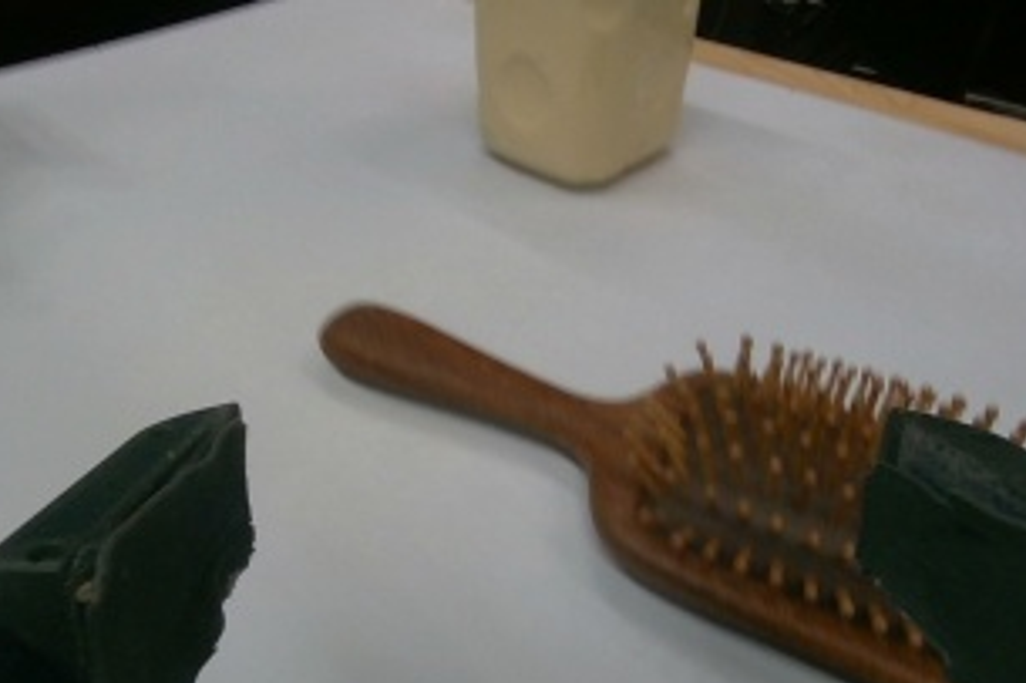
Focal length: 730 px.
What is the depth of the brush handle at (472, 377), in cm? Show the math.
True span ~ 2.0 cm
Opposite edges: (459, 411), (481, 354)
Span in pixels = sqrt((481 - 459)**2 + (411 - 354)**2) = 61 px
Distance from the camera = focal length * true span / span in pixels = 730 * 2.0 / 61 = 23.9 cm
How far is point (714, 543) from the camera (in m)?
0.179
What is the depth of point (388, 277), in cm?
30.0
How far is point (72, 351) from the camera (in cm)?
27.1
